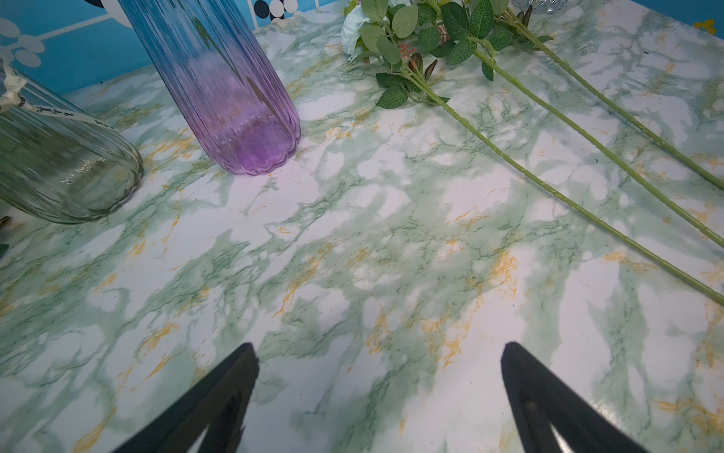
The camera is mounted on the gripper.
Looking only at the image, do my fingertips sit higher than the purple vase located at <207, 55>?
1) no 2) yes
1
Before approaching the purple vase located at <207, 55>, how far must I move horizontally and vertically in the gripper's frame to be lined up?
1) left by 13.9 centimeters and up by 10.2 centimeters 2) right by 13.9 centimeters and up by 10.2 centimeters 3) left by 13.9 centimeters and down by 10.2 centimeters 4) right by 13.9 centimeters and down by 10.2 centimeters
1
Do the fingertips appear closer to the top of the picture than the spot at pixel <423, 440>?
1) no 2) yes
2
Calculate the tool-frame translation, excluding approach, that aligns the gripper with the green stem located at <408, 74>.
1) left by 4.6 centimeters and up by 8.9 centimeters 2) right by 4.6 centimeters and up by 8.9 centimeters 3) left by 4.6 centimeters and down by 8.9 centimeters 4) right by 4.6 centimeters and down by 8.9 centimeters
2
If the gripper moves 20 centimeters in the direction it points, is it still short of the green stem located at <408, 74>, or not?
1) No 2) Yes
2
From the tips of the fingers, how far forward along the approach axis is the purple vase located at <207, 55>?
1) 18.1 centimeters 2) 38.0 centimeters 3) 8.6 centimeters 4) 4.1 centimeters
1
